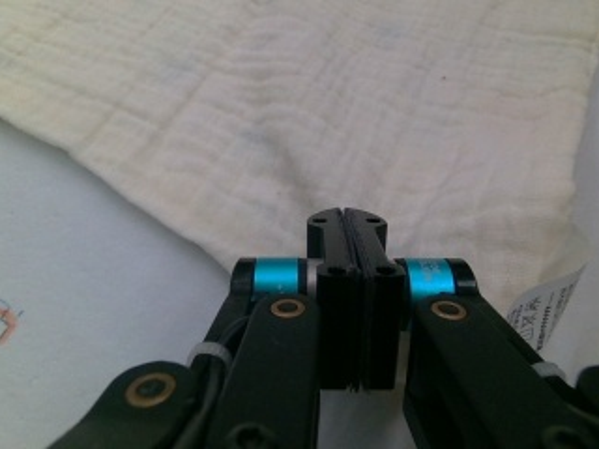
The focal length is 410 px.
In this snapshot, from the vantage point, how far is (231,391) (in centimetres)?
5.4

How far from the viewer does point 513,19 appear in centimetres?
17.0

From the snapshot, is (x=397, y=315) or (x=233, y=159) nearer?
(x=397, y=315)

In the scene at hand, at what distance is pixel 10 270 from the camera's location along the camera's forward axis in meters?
0.123

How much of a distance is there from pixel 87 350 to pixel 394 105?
12.7 cm

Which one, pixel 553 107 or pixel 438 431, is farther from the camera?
pixel 553 107

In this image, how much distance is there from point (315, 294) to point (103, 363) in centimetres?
6.6

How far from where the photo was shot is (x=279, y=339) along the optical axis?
64 millimetres

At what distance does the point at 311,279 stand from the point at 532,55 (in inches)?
5.60

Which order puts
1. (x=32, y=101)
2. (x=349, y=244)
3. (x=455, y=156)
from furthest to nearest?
(x=32, y=101) > (x=455, y=156) > (x=349, y=244)

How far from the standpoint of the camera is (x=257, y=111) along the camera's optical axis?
0.494ft

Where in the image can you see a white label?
(543, 304)

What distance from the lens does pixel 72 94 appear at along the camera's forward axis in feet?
0.525

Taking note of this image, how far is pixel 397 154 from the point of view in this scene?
13.8 cm

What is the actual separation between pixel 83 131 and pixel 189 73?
4.6cm

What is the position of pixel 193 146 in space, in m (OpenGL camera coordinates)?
(-0.037, 0.027, -0.144)

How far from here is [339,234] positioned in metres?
0.091

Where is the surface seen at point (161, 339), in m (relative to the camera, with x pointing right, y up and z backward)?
(-0.037, -0.031, -0.111)
